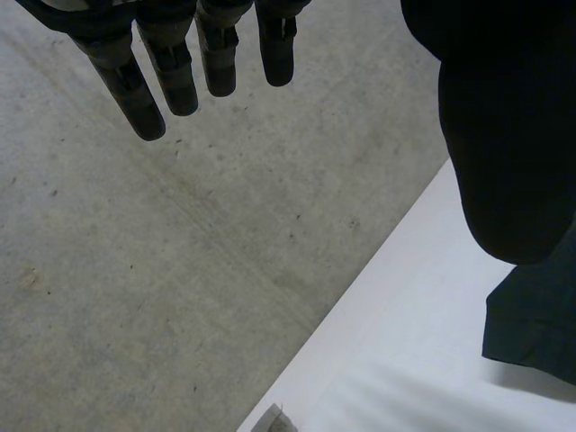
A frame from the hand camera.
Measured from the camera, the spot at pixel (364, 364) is 44.2 centimetres away.
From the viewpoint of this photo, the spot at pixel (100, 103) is 61.4 centimetres away.
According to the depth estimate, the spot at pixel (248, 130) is 68.9 centimetres from the camera.
